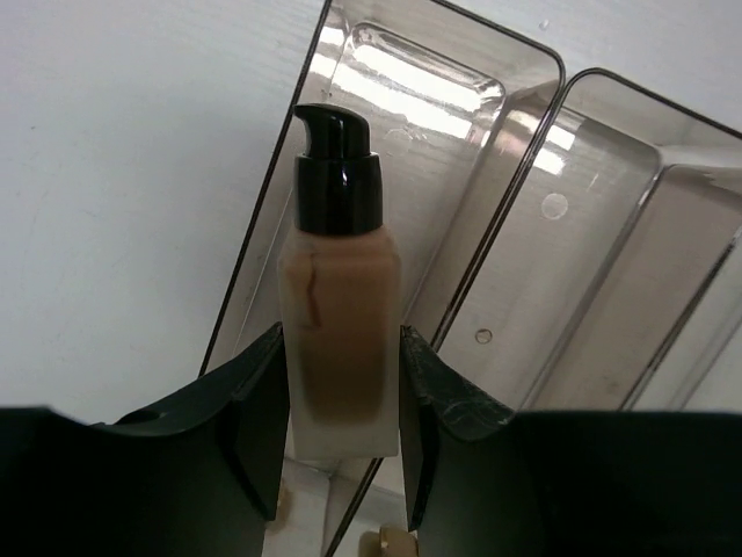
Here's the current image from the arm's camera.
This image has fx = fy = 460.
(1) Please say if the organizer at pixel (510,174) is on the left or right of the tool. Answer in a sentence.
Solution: To grasp the organizer at pixel (510,174), the jaws have to slide right.
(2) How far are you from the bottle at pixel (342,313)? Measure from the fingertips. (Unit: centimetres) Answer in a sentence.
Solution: The distance separating the bottle at pixel (342,313) from the fingertips is 3.0 cm.
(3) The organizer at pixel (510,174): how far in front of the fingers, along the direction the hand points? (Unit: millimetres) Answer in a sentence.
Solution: The along-axis distance from the fingertips to the organizer at pixel (510,174) works out to 89 mm.
